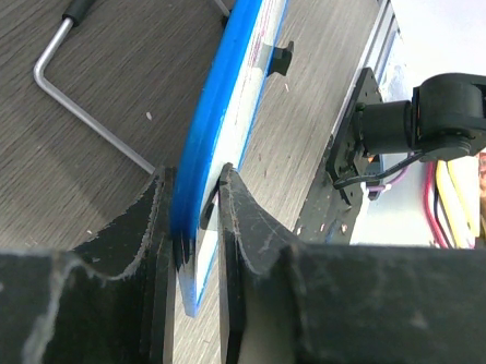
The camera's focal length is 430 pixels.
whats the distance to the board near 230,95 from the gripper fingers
approximately 5.6 cm
